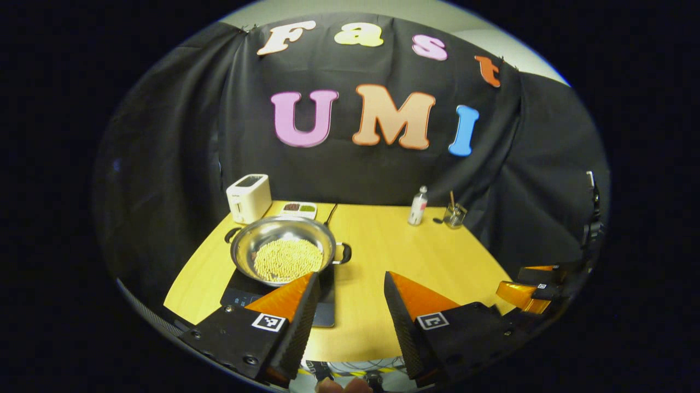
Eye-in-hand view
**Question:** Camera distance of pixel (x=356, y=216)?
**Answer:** 31.0 in.

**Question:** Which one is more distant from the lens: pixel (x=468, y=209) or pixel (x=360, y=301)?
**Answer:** Pixel (x=468, y=209).

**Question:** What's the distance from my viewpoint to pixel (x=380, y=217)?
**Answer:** 31.1 in.

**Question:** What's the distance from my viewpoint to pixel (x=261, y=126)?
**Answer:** 27.3 in.

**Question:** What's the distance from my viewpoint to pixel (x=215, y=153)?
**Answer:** 27.6 in.

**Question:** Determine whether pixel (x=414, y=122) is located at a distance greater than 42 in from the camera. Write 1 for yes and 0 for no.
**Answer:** 0

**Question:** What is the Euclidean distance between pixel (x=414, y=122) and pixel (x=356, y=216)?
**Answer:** 21.6 in.

